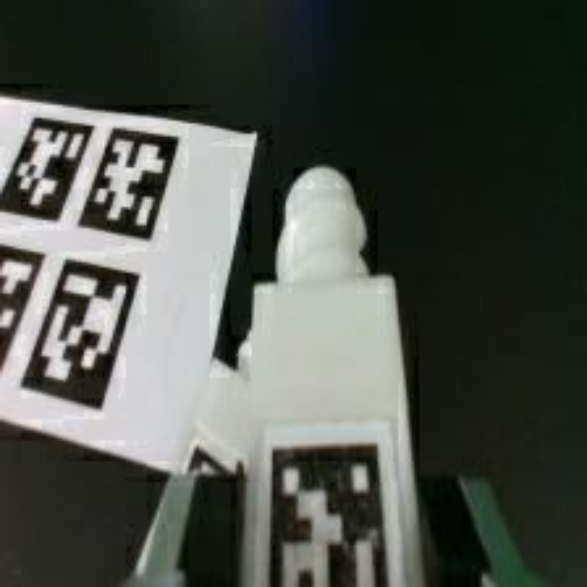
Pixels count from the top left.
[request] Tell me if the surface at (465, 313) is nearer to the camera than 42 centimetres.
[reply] yes
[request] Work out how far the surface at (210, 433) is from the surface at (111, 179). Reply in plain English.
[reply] Around 14.3 centimetres, point to point.
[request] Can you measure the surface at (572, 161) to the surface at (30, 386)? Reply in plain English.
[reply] Best guess: 30.2 centimetres.
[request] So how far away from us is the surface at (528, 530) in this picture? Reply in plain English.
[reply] That's 17.1 centimetres.
